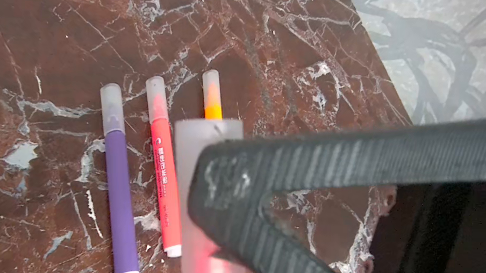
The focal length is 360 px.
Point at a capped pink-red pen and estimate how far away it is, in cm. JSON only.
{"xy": [166, 187], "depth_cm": 26.8}
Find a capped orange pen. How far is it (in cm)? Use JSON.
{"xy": [212, 100], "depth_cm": 32.6}
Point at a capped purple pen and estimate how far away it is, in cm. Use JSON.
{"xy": [119, 193], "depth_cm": 24.5}
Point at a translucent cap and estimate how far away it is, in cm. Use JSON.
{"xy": [194, 249], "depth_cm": 8.2}
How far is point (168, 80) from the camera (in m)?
0.319
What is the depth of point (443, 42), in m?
0.585
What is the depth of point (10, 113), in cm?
23.4
